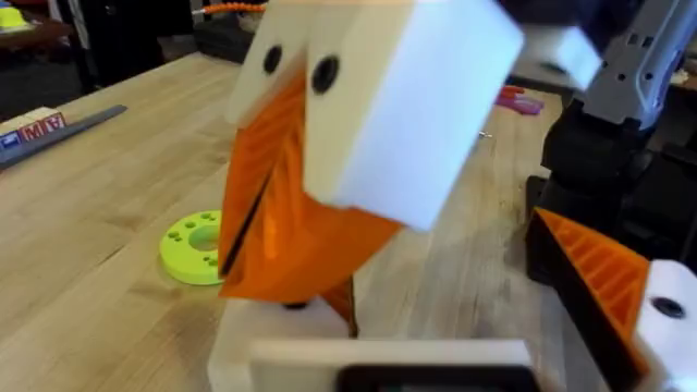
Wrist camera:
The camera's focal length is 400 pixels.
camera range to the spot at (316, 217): 4.4 in
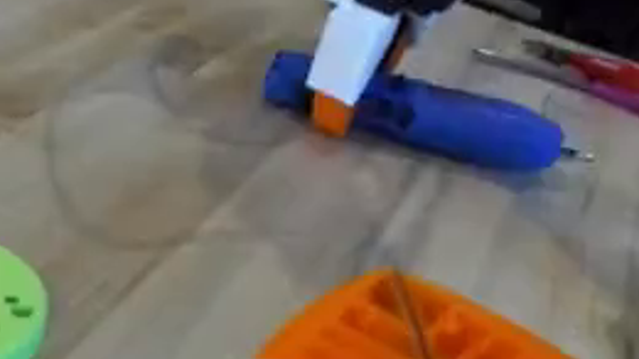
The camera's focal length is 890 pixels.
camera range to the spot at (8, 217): 17.8 in
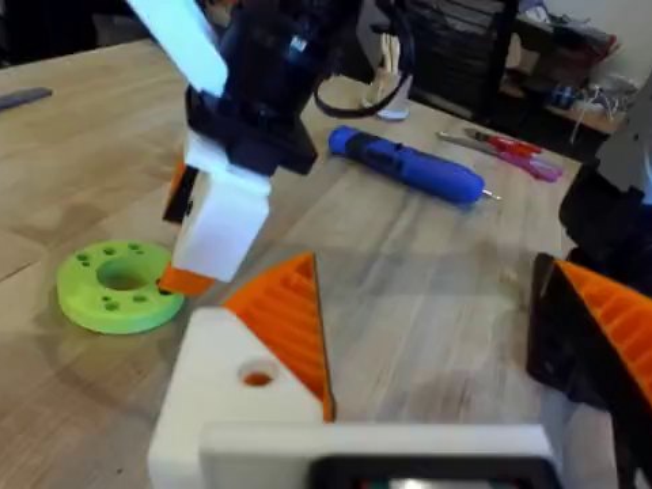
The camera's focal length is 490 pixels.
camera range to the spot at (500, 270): 20.7 in
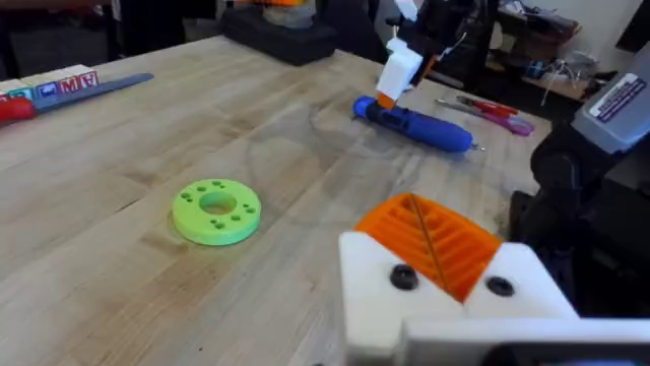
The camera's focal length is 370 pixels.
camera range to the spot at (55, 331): 10.6 in
